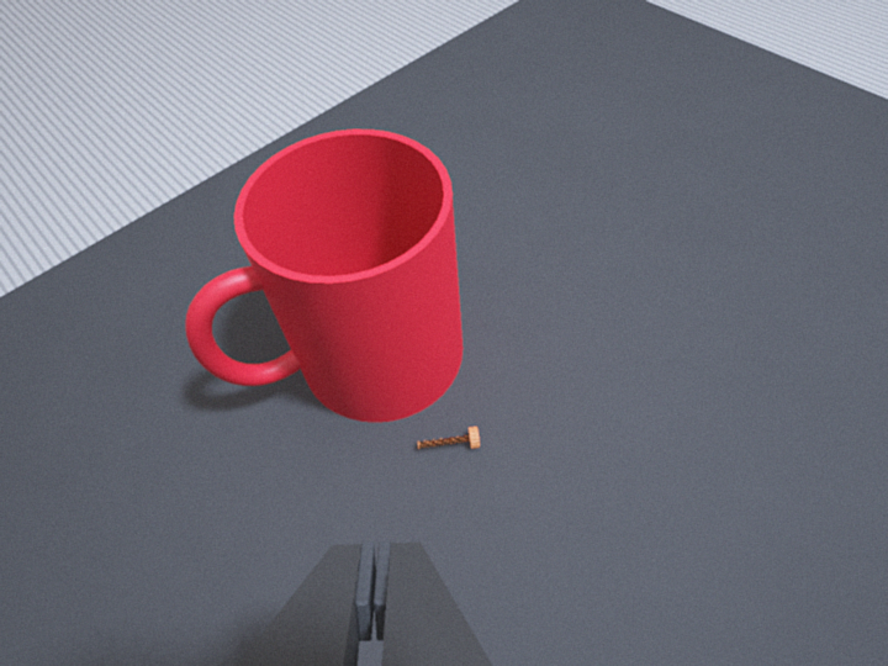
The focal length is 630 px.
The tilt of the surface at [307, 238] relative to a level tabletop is 90°.
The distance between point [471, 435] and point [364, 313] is 8.7 centimeters.
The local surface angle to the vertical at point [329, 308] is 0°.
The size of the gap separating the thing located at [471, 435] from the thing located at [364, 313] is 1.6 centimeters.
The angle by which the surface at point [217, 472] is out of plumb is 90°.
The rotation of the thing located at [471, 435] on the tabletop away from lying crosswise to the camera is 7°.
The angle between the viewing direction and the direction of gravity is 35°.
